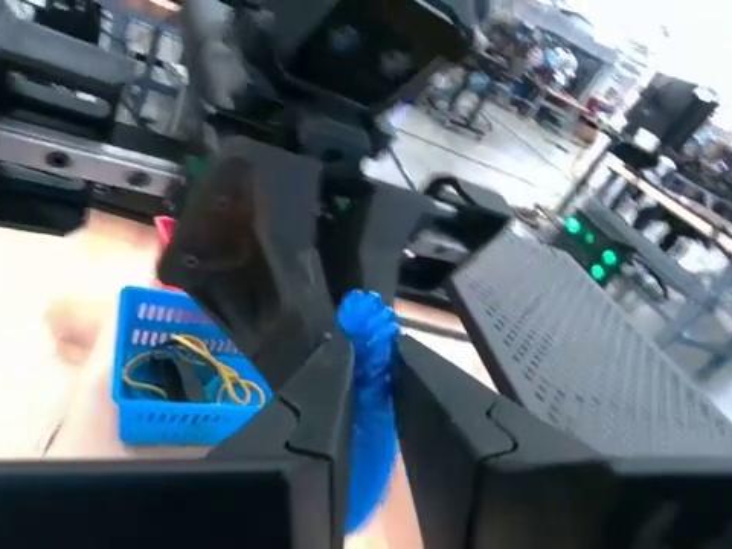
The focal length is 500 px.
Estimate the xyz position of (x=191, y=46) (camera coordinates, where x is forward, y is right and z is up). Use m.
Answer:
(0.184, -0.067, 0.087)

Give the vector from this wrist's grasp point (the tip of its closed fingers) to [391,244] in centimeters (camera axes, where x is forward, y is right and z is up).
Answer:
(4.6, 0.5, 2.8)

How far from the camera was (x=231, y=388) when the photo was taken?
15.16 inches

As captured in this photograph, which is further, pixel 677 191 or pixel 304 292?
pixel 677 191

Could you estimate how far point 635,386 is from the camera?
0.383 meters

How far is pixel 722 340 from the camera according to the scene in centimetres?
324.4

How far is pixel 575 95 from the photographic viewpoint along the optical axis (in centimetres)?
481.1

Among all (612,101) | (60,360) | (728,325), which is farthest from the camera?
(612,101)

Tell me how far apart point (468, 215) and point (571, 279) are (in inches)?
14.22

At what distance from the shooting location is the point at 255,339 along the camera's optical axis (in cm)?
13.7

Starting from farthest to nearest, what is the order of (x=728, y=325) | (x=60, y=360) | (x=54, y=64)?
(x=728, y=325), (x=60, y=360), (x=54, y=64)

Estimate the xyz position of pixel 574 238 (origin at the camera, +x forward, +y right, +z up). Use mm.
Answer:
(3562, 1445, 251)

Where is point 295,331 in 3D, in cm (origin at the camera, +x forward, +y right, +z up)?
(12.6, -1.8, -1.5)

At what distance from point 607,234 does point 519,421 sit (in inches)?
144.89

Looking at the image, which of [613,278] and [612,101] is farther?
[612,101]

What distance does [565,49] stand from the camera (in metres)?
4.783

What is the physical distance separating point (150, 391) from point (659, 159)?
4.101 meters

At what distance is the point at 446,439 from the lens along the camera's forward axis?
0.073 meters

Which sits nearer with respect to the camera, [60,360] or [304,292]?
[304,292]

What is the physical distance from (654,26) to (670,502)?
5245 mm

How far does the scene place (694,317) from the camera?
2.887 meters

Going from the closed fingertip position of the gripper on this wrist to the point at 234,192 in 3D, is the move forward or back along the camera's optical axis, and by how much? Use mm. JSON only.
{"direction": "forward", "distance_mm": 23}

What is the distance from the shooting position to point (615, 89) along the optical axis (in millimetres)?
4579

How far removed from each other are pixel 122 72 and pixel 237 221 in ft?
0.159

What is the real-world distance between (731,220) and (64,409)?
363.9 centimetres

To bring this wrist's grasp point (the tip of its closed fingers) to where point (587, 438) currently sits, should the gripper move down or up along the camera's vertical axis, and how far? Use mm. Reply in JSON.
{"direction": "down", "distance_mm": 78}

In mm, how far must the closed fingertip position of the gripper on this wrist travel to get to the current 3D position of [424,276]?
125
